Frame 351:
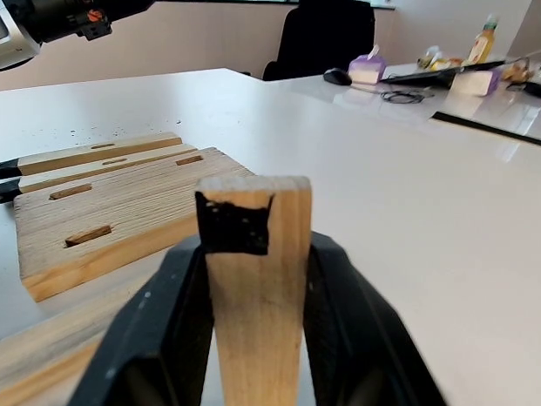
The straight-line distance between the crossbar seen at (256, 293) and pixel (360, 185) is 312 millimeters.
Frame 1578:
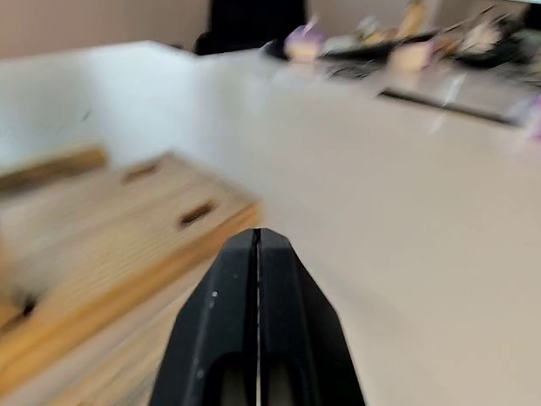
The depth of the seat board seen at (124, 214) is 205 millimeters.
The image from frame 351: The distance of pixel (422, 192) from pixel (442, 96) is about 577 millimeters.
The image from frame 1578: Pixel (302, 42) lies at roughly 781 millimeters from the camera.
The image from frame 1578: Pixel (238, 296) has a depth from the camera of 63 millimeters.
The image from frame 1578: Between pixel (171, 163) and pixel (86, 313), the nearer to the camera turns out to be pixel (86, 313).
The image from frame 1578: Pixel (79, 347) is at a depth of 146 millimeters.
